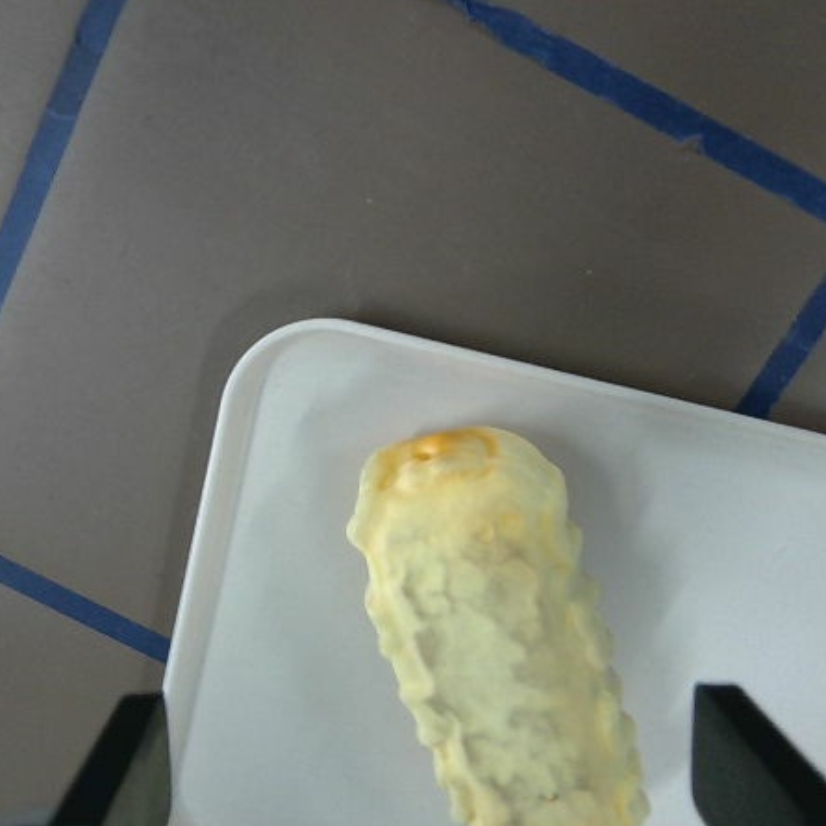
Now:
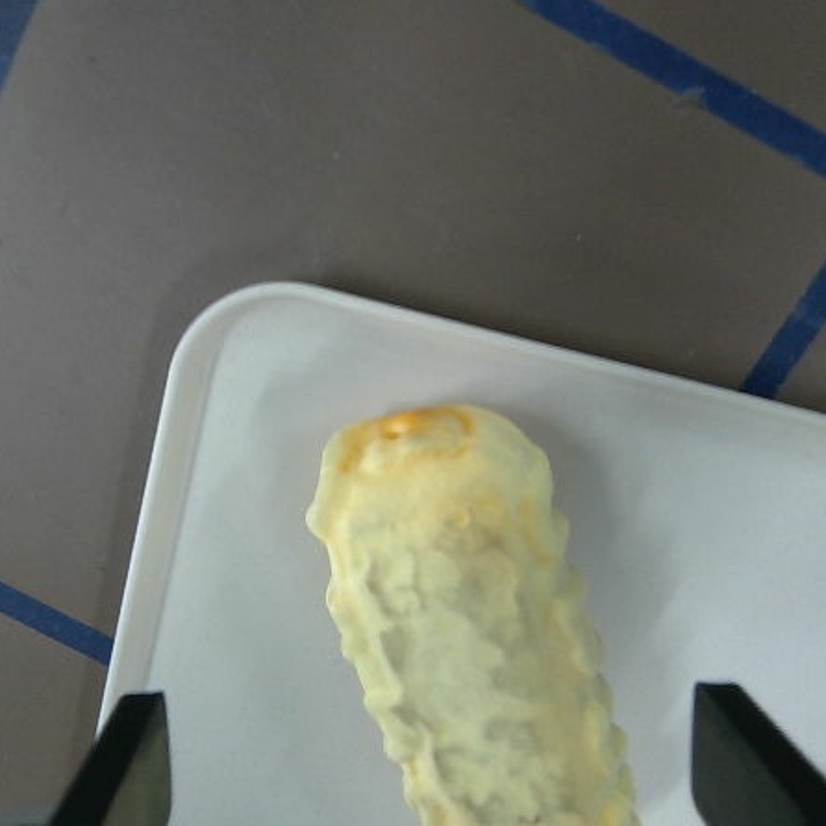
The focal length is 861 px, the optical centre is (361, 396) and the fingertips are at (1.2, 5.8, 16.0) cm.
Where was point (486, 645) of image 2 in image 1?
[509, 644]
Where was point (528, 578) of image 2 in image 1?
[546, 584]
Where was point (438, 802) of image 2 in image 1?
[466, 782]
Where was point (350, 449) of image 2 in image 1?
[386, 469]
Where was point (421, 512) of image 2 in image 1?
[450, 526]
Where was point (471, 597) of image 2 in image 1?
[495, 601]
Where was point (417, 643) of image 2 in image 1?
[447, 642]
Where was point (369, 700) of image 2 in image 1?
[404, 693]
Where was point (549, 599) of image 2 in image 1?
[565, 601]
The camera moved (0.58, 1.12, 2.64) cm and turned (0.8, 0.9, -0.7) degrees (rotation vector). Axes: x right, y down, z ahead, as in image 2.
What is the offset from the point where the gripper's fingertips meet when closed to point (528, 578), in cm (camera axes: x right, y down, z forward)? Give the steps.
Match in image 1: (546, 584)
Lens distortion: small
With the camera's turn undone = (546, 584) rotated by (-0.8, -0.9, 0.7) degrees = (530, 598)
Shift in y = 598 - 578 = 20 px
Pixels from centre = 598 - 396 = 202 px
Depth = (focal length · move down - pixels from centre · move ahead) / shift = (861 · 1.12 - 202 · 2.64) / 20 = (964.32 - 533.28) / 20 = 431.04 / 20 = 21.6 cm
Right of the camera = (x - centre x) · depth / focal length = (528 - 361) · 21.6 / 861 = 4.2 cm
Down from the camera = (y - centre y) · depth / focal length = (578 - 396) · 21.6 / 861 = 4.6 cm
From the fingertips = (right, down, depth) - fingertips = (4.2, 4.6, 21.6) - (1.2, 5.8, 16.0) = (3.0, -1.2, 5.6) cm
Would the fingertips close on that exact spot? no
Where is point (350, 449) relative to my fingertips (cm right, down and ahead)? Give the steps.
Match in image 1: (386, 469)
Lens distortion: small
With the camera's turn undone = (386, 469) rotated by (-0.8, -0.9, 0.7) degrees = (372, 481)
Shift in y = 481 - 449 = 32 px
Pixels from centre = 481 - 396 = 85 px
Depth = (focal length · move down - pixels from centre · move ahead) / shift = (861 · 1.12 - 85 · 2.64) / 32 = (964.32 - 224.4) / 32 = 739.92 / 32 = 23.1 cm
Right of the camera = (x - centre x) · depth / focal length = (350 - 361) · 23.1 / 861 = -0.3 cm
Down from the camera = (y - centre y) · depth / focal length = (449 - 396) · 23.1 / 861 = 1.4 cm
From the fingertips = (right, down, depth) - fingertips = (-0.3, 1.4, 23.1) - (1.2, 5.8, 16.0) = (-1.5, -4.4, 7.1) cm
Would the fingertips close on that exact spot? no
